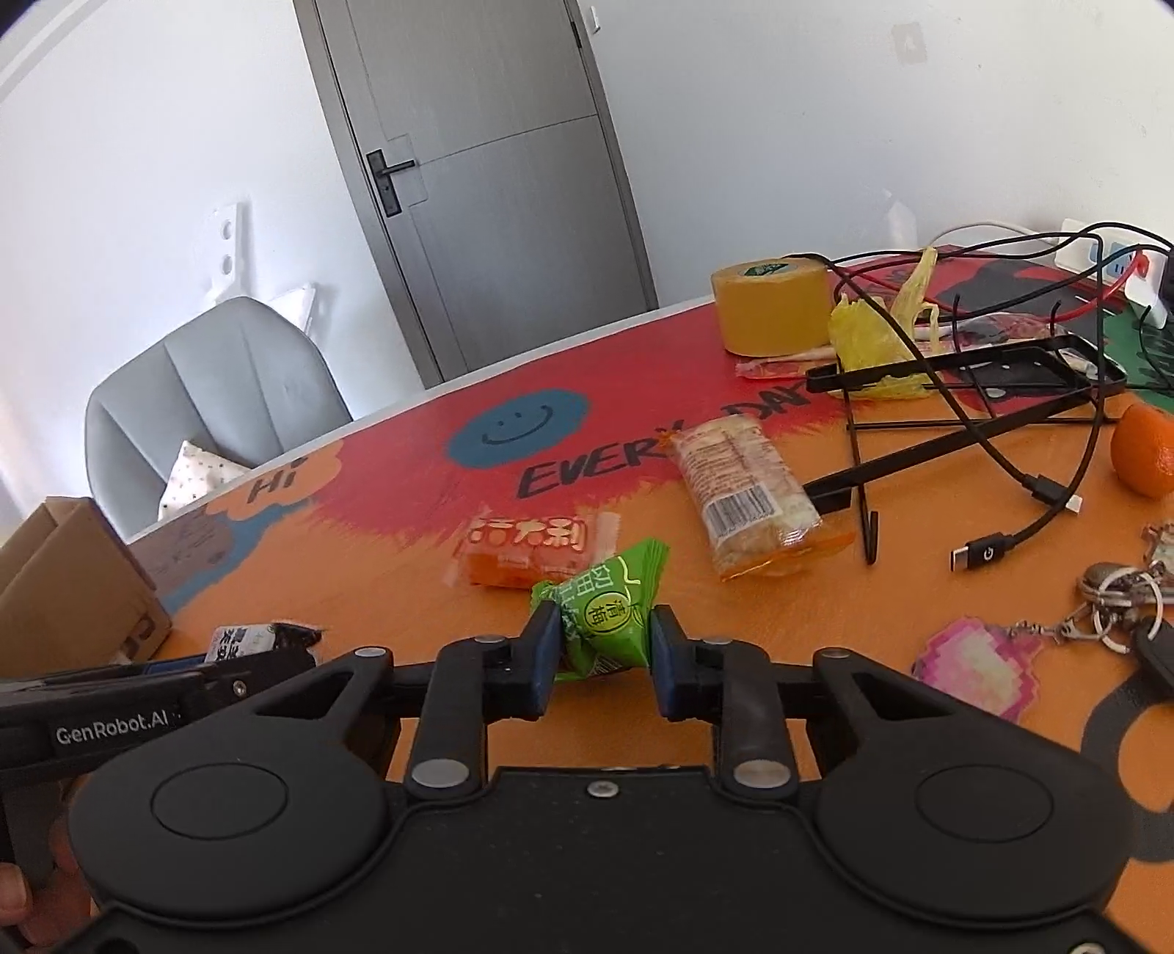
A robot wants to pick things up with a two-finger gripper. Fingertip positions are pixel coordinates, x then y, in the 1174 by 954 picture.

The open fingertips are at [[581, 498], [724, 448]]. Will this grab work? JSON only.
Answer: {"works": false, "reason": "finger_hits_object"}

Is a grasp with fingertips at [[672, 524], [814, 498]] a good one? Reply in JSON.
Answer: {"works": true}

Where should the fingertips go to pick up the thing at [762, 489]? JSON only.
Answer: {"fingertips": [[670, 527], [811, 489]]}

